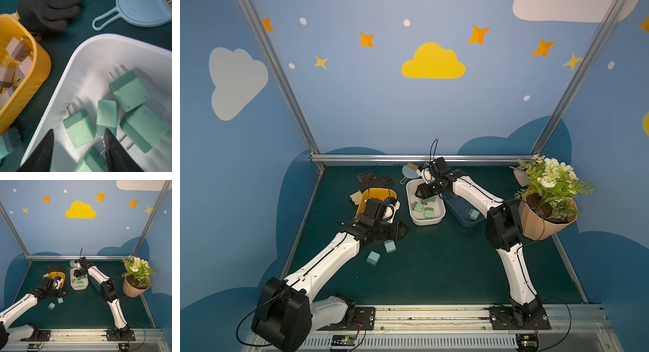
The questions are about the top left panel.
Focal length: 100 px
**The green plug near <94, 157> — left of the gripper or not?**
no

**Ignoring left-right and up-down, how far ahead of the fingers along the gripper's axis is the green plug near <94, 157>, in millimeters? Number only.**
20

